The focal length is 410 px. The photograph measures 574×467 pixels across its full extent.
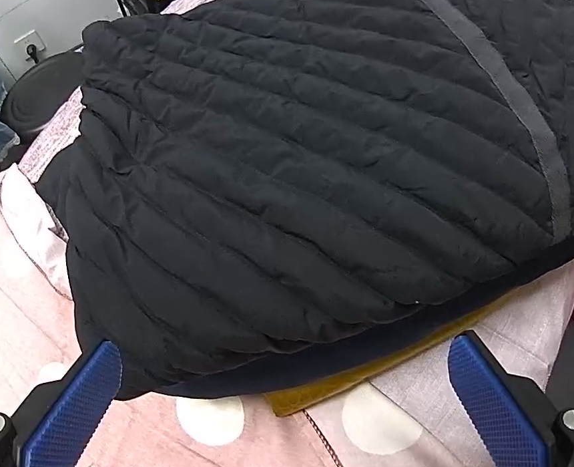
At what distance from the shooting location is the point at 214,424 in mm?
319

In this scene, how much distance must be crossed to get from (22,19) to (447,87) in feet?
3.406

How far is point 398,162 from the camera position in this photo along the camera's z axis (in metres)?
0.185

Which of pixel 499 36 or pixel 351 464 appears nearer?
pixel 499 36

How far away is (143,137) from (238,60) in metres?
0.071

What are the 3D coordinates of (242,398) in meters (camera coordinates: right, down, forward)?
(-0.037, 0.138, 0.324)

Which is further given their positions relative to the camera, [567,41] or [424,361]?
[424,361]

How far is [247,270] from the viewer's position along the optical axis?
181 millimetres

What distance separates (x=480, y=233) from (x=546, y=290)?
21.9 centimetres

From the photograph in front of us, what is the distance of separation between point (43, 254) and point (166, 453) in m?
0.250

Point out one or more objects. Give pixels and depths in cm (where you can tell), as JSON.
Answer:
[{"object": "black quilted jacket", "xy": [354, 170], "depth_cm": 19.0}, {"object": "yellow folded garment", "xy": [340, 381]}]

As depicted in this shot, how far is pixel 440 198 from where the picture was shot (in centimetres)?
17.7

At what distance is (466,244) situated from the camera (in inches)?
6.81

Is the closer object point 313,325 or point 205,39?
point 313,325

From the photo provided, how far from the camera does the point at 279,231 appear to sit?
18.5 cm

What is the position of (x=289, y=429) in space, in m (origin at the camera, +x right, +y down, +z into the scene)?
(0.002, 0.161, 0.312)

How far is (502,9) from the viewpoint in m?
0.197

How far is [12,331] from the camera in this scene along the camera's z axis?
0.385 m
